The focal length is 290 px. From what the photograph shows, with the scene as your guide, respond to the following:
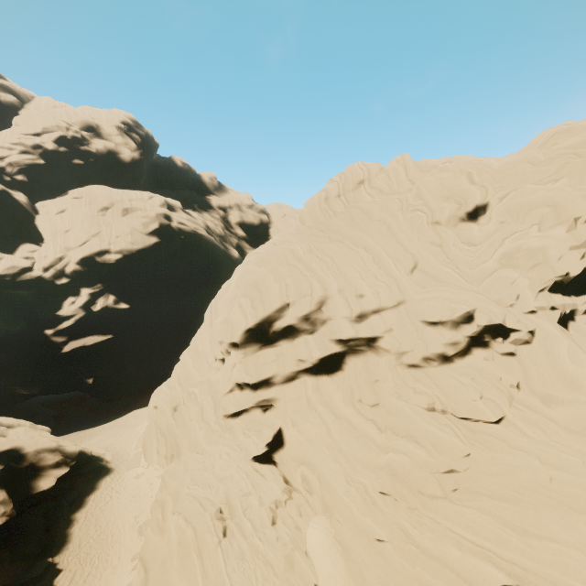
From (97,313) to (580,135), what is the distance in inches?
2694

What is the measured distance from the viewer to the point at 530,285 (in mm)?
20391

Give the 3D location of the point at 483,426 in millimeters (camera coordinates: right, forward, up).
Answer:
(12359, 18969, -8625)

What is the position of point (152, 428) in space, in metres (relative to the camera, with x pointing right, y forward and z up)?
(-15.07, 31.41, -14.57)

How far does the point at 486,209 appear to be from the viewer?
87.4ft

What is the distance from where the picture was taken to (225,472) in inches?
832

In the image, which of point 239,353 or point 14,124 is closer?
point 239,353

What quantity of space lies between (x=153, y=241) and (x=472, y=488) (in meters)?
59.0

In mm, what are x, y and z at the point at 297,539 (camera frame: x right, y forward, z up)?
(243, 17312, -14580)

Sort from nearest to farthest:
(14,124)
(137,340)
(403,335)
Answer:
(403,335)
(137,340)
(14,124)

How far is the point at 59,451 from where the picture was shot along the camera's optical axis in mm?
27719

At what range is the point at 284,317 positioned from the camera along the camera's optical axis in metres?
25.1

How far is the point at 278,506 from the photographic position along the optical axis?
63.1 ft

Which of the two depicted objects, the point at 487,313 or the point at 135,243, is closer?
the point at 487,313

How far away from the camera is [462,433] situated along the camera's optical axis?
18.8 m

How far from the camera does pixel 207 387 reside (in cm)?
3044

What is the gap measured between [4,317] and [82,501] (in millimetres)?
37039

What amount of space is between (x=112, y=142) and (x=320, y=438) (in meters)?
82.7

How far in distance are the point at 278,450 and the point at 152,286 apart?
4605 centimetres

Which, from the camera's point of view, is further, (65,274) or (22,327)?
(65,274)

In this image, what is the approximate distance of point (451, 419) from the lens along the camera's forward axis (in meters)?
19.8

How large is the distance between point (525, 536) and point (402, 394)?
376 inches

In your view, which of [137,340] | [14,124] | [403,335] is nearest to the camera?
[403,335]
